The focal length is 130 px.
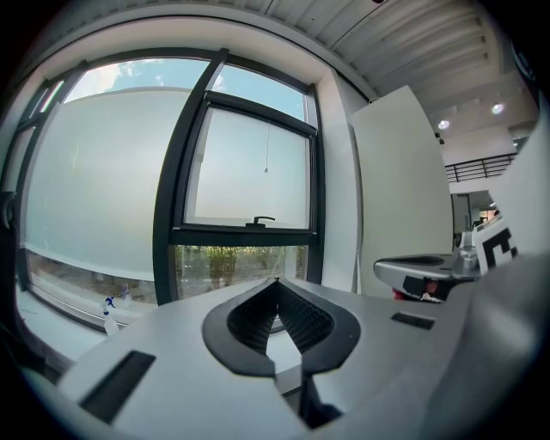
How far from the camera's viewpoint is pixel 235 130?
0.731m

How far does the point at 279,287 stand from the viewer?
10.1 centimetres

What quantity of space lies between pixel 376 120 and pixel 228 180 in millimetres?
912

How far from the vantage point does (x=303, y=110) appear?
102.3cm

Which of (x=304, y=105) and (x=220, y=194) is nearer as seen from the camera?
(x=220, y=194)

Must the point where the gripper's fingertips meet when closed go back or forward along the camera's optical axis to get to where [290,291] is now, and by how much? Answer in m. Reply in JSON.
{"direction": "back", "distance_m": 0.020}

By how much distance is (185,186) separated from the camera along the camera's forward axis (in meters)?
0.540

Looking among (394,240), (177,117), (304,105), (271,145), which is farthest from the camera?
(304,105)

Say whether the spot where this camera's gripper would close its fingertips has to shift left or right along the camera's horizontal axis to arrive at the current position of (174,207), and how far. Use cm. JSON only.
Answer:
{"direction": "left", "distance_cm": 47.3}

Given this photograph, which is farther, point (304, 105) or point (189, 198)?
point (304, 105)

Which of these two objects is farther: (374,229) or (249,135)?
(249,135)

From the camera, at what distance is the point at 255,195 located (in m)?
0.780

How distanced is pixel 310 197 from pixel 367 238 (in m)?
0.467

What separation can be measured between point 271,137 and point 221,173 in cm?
46.3

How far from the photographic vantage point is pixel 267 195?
0.817 m

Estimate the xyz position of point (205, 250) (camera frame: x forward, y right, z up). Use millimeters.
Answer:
(657, -388, -177)

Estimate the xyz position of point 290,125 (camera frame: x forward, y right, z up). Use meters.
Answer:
(0.814, 0.102, 0.675)

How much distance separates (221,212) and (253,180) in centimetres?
27.7

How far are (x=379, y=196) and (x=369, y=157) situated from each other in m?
0.222

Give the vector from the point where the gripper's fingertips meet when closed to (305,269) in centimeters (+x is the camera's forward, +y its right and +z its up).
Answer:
(84.0, 22.0, -34.0)

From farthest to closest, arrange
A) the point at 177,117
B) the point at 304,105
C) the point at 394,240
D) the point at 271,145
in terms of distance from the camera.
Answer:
the point at 304,105
the point at 271,145
the point at 177,117
the point at 394,240

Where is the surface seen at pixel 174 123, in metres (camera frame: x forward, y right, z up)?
(0.526, -0.582, 0.545)

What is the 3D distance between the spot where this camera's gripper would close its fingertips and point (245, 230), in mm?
578

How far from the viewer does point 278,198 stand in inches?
33.53

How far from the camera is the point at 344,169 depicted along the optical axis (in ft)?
2.421

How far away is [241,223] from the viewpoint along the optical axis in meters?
0.733

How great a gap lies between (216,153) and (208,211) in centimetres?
34.9
